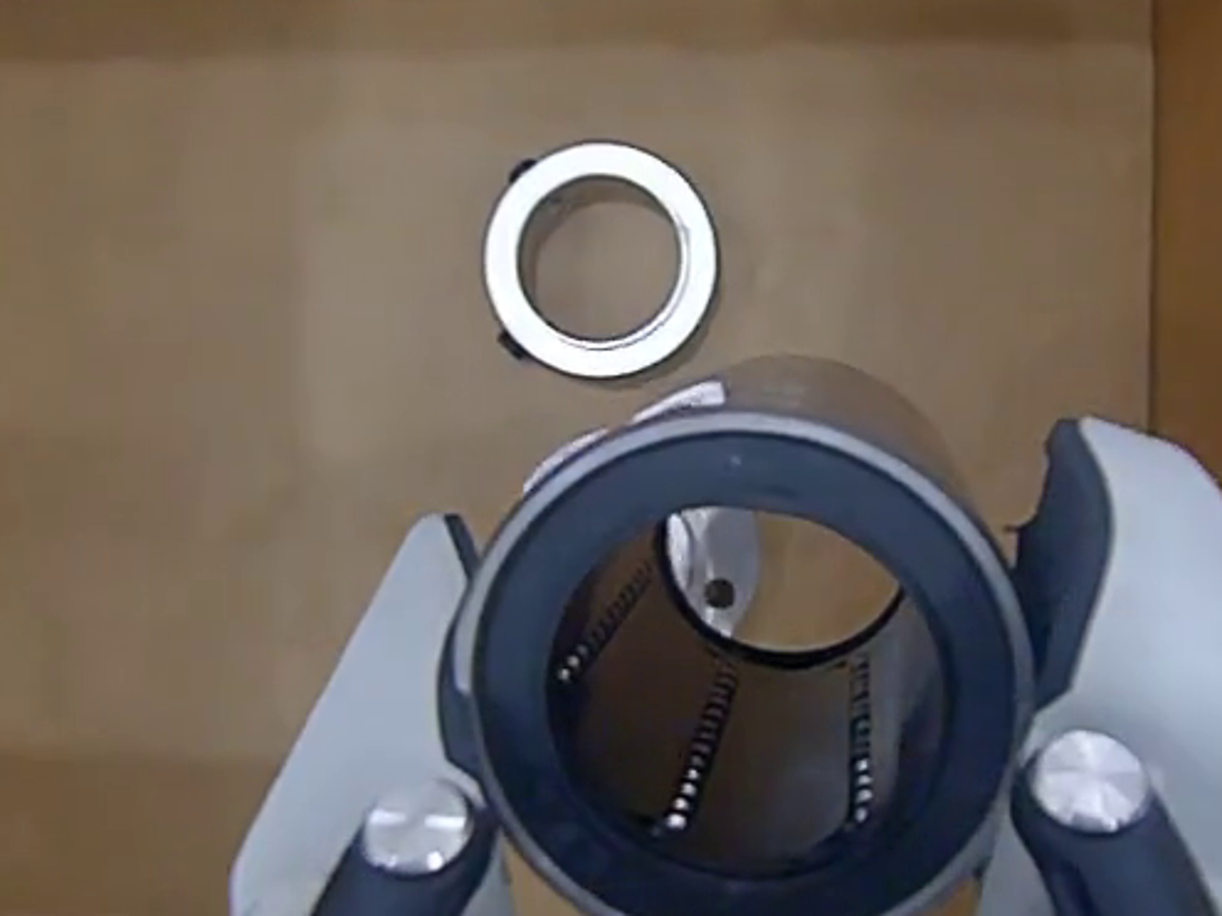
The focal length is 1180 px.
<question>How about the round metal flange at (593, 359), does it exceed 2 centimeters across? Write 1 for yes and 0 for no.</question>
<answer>1</answer>
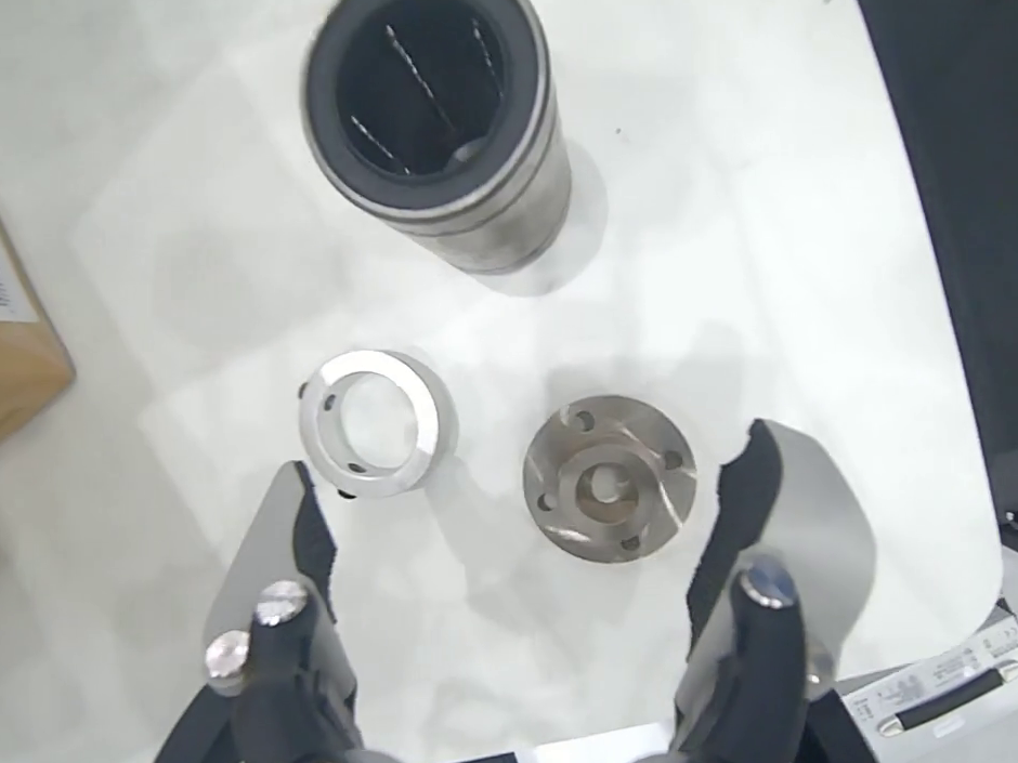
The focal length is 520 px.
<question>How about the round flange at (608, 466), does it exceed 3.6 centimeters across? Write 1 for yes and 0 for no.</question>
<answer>1</answer>
